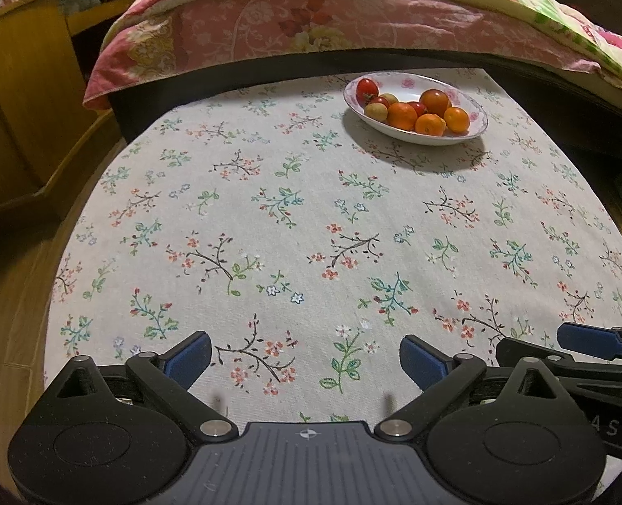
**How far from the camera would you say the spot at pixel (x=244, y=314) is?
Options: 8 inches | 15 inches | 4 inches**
8 inches

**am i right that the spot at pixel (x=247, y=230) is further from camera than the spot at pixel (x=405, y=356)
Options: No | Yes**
Yes

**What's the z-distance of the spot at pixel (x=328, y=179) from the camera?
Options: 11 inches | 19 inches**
11 inches

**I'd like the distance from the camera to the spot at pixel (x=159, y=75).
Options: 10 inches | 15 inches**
15 inches

